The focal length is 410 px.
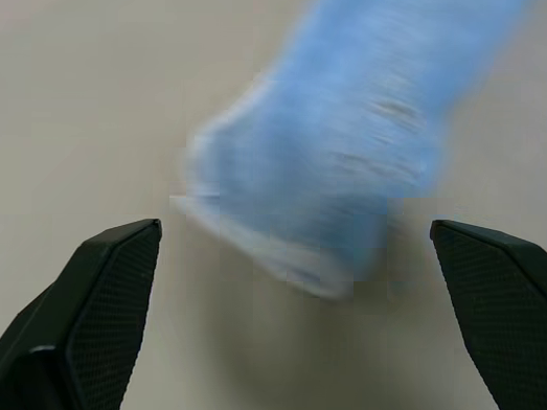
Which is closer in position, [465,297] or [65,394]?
[65,394]

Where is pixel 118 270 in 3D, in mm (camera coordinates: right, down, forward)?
(-28, 12, 73)

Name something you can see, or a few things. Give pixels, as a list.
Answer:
- towel [358, 124]

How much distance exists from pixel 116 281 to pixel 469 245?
0.07 metres

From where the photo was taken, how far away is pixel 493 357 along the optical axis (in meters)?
0.08

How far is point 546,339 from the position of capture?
6.7cm

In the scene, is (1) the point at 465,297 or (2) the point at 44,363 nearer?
(2) the point at 44,363

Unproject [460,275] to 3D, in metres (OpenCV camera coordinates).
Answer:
(0.041, 0.016, 0.093)

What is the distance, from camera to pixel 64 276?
67mm

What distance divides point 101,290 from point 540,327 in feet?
0.23

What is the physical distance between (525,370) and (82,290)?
0.07 m

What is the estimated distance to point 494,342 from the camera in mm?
80

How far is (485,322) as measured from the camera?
0.08 m

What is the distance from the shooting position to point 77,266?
69mm

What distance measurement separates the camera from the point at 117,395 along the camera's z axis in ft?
0.24

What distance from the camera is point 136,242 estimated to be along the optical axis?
83 millimetres
